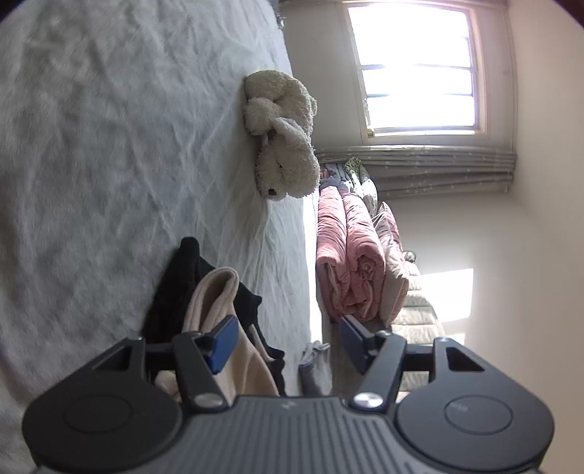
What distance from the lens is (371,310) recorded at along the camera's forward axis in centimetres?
134.8

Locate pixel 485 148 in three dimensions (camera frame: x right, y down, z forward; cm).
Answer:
(200.0, -109.4, 205.2)

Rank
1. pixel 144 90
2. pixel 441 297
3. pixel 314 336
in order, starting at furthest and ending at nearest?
pixel 441 297 → pixel 314 336 → pixel 144 90

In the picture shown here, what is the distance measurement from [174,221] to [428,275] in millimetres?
1922

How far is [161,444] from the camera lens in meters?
0.042

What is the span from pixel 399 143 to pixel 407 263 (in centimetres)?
125.1

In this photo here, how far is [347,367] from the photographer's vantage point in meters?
1.220

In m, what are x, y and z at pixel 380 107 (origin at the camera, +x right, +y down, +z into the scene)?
(0.902, -1.457, 2.270)

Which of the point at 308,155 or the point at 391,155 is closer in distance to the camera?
the point at 308,155

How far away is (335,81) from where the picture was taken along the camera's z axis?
203.2cm

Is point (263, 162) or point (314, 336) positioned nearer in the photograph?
point (263, 162)

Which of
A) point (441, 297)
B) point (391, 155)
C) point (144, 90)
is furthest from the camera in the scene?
point (391, 155)

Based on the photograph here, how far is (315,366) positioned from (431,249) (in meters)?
1.742

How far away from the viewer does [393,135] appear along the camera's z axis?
89.51 inches

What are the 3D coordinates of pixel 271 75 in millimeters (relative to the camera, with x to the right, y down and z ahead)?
(-32, -350, 443)

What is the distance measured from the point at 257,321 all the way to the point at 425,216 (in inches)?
95.53

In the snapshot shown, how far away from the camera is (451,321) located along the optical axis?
144.3 cm

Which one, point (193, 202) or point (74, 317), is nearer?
point (74, 317)

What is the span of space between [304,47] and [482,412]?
2.567 m

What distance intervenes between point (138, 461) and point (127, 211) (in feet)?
0.531

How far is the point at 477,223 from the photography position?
2074 millimetres

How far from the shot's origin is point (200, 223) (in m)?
0.262

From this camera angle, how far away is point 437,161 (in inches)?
87.35
